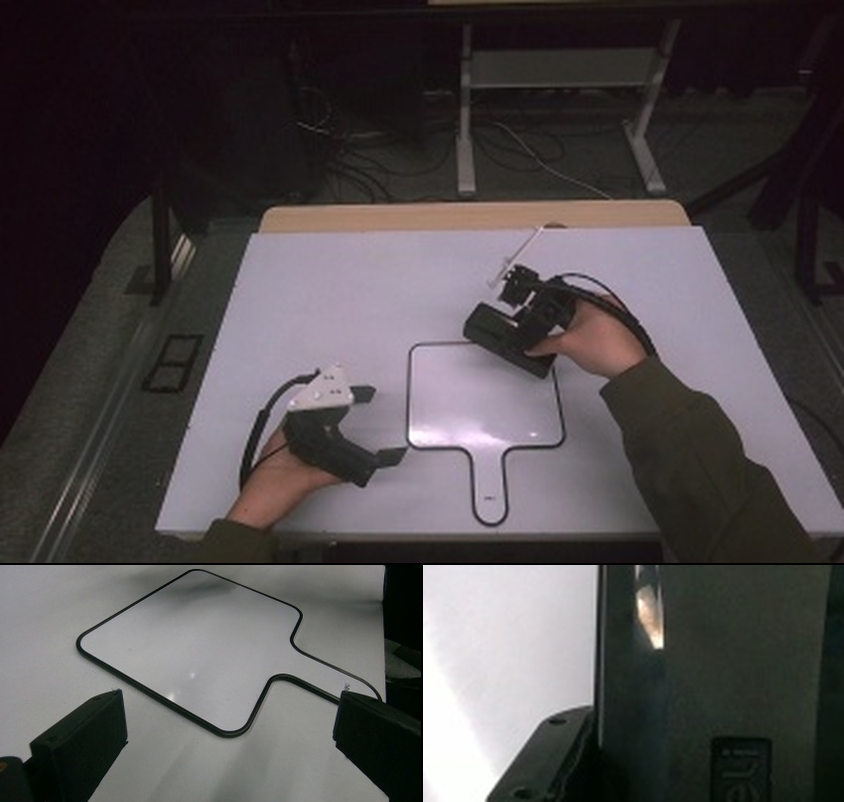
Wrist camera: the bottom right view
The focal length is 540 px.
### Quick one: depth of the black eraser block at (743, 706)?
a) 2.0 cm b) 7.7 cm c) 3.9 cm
b

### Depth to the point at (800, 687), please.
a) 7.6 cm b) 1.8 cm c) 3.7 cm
a

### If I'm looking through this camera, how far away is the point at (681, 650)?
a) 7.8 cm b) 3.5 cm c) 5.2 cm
a

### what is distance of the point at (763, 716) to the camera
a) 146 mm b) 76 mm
b

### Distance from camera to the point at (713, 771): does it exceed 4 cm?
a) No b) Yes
b

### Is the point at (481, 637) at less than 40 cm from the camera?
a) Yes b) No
a

